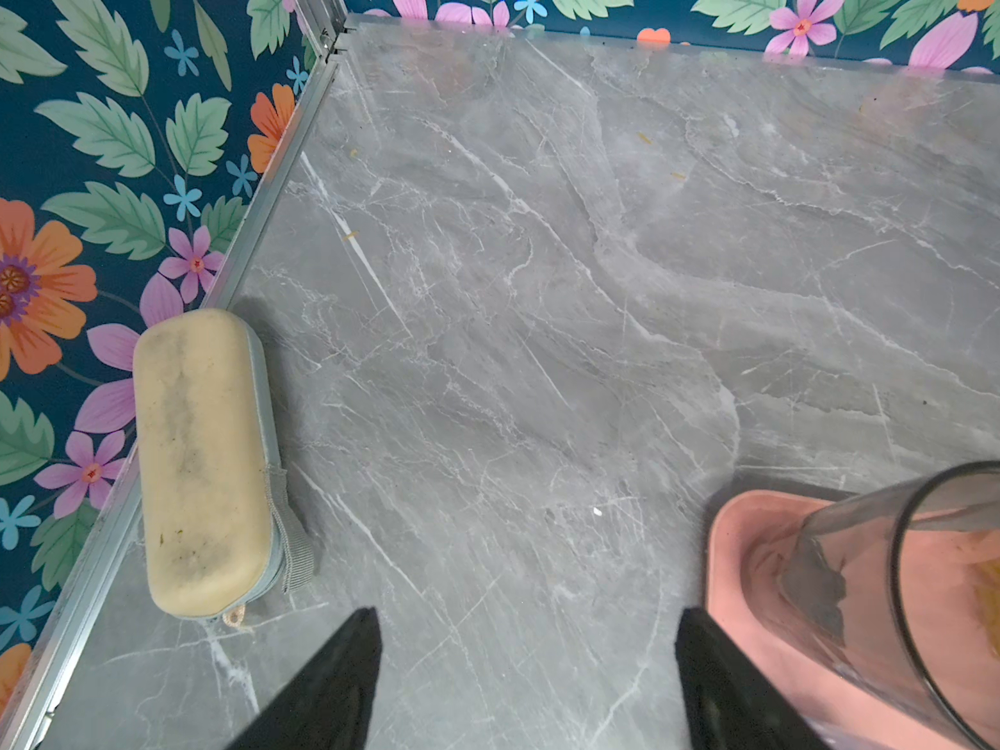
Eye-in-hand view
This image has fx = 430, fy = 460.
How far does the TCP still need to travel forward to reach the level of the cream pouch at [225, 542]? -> ~117 millimeters
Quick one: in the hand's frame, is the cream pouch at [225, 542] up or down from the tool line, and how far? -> 89 millimeters down
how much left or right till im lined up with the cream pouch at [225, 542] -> 165 millimeters left
